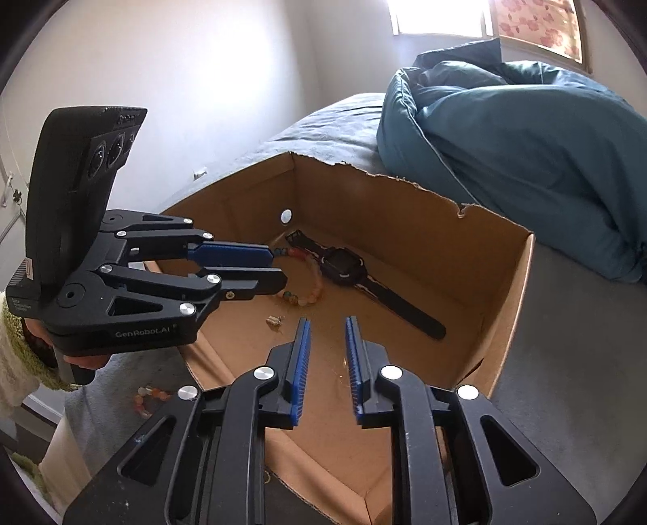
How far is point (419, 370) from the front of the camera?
0.199 m

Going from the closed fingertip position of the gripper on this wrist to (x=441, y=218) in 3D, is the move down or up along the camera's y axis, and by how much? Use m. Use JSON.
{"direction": "up", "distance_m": 0.079}

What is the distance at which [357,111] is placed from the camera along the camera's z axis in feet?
2.525

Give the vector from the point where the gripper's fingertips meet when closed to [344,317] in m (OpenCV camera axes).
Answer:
(0.013, 0.015, 0.120)

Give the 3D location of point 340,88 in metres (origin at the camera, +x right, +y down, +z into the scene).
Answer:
(0.080, -1.424, 1.630)

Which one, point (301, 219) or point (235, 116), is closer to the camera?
point (301, 219)

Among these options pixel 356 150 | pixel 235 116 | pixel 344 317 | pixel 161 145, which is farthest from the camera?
pixel 235 116

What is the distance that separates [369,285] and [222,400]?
21.7 centimetres

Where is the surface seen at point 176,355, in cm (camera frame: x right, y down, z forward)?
(-16.7, 9.7, 21.9)

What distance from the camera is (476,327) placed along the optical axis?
21.8 cm

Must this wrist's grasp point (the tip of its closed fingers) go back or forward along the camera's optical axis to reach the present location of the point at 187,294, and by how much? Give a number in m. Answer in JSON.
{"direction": "back", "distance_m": 0.021}

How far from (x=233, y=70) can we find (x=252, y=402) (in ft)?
5.486

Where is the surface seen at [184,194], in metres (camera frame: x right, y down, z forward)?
(-0.356, -0.175, 0.514)

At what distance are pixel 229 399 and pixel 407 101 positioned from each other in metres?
0.533

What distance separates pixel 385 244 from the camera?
0.911 ft

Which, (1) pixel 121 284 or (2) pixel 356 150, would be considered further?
(2) pixel 356 150

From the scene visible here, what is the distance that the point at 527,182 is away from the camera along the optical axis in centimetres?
26.6

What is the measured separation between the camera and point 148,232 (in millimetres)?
130

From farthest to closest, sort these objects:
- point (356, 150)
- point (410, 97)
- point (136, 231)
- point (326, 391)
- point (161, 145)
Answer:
point (161, 145), point (356, 150), point (410, 97), point (326, 391), point (136, 231)

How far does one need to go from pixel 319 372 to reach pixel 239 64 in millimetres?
1677

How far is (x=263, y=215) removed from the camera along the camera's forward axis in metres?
0.320

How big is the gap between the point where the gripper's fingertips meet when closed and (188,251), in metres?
0.105

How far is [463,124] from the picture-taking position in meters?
0.307

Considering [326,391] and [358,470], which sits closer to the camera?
[358,470]

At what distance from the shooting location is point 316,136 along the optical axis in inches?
25.76

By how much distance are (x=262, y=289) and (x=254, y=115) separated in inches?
63.61

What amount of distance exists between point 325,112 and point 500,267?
0.896 metres
